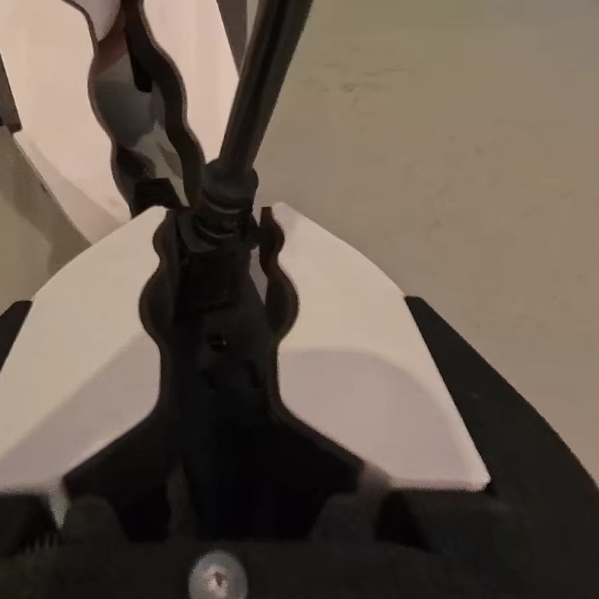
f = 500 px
- Estimate the distance that separates the surface at (359,360) and the surface at (225,404).
(A) 0.066 m
(B) 0.100 m
(C) 0.152 m
- (B) 0.100 m
- Checking: how far is the surface at (490,485) from my camera right now?
(A) 0.042 m
(B) 0.024 m
(C) 0.014 m
(D) 0.071 m
- (D) 0.071 m
- Let me know the depth of the surface at (225,404).
(A) 0.083 m
(B) 0.176 m
- (B) 0.176 m
- Distance from camera to the surface at (381,248): does it exceed 0.091 m?
(A) No
(B) Yes
- (B) Yes
- Distance of the surface at (359,360) from the lens?
(A) 0.086 m
(B) 0.056 m
(C) 0.037 m
(D) 0.025 m
- (A) 0.086 m
- Let me know the depth of the surface at (489,120).
(A) 0.256 m
(B) 0.424 m
(C) 0.702 m
(D) 1.163 m
- (A) 0.256 m
- quick q: the surface at (27,74) under 0.08 m from the cam?
(A) Yes
(B) No
- (B) No
